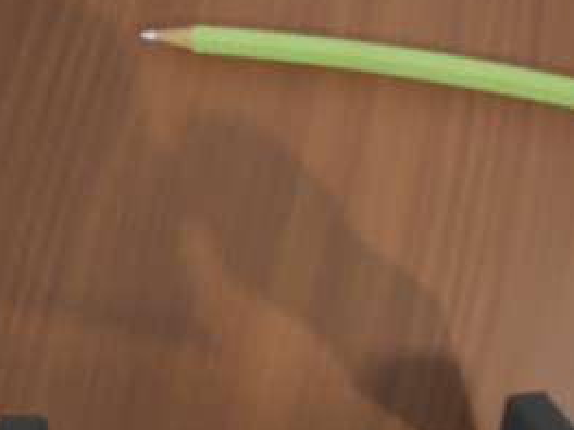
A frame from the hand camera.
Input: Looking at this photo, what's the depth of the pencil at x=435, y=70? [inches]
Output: 6 inches
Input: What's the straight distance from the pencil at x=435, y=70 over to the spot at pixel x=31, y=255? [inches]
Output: 4 inches
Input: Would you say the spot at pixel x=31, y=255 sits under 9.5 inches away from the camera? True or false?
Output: true
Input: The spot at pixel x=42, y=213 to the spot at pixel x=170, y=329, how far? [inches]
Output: 2 inches
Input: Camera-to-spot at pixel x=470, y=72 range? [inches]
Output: 6 inches
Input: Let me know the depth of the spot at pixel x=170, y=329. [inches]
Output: 6 inches
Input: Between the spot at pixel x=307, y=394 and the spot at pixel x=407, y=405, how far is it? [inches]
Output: 1 inch
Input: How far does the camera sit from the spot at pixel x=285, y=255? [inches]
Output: 6 inches
